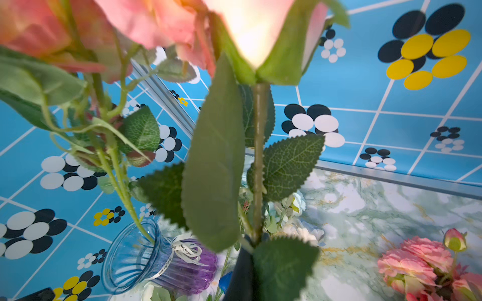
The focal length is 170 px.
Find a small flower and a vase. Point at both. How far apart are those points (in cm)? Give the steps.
Small flower: pixel (429, 250), depth ≈ 28.1 cm
Vase: pixel (186, 270), depth ≈ 34.9 cm
Offset across the image ≈ 43.8 cm
Depth offset = 34.9 - 28.1 = 6.8 cm
Total distance = √(offset across the image² + depth offset²) = √(43.8² + 6.8²) = 44.3 cm
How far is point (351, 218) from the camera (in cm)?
39.0
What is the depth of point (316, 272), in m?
0.35
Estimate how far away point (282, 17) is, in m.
0.05
